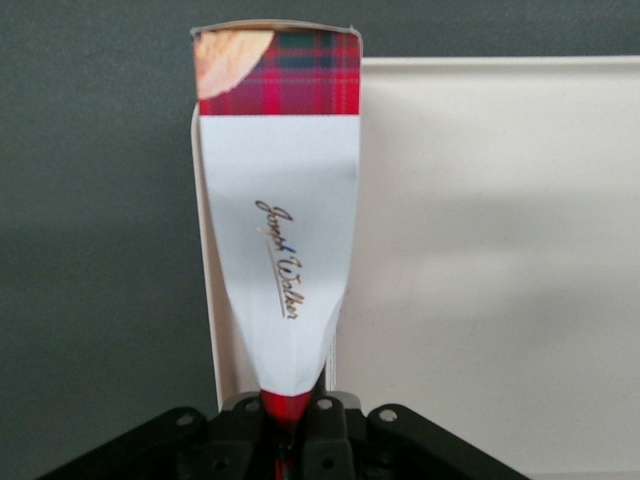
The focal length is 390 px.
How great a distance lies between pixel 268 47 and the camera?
0.092 meters

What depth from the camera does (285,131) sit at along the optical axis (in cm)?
9.7

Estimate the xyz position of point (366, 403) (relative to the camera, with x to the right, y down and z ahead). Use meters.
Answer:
(0.024, 0.087, 0.214)

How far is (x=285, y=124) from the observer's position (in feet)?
0.317

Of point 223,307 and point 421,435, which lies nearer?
point 421,435

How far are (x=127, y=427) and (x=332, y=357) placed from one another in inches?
4.80

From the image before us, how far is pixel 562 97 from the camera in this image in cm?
17.6

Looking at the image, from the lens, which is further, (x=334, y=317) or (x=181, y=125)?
(x=181, y=125)

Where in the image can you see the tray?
(500, 260)

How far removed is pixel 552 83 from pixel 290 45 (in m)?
0.142

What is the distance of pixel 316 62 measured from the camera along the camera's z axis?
0.094 m

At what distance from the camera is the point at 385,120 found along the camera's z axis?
177mm

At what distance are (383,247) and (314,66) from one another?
4.42 inches

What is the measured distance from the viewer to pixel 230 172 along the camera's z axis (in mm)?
100

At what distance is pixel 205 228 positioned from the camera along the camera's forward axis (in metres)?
0.162

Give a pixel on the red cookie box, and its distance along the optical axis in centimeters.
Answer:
[279, 229], 10.3 centimeters

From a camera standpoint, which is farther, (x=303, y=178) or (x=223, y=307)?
(x=223, y=307)

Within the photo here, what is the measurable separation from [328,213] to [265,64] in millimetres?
39

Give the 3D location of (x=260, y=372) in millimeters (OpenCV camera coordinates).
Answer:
(-18, 36, 111)
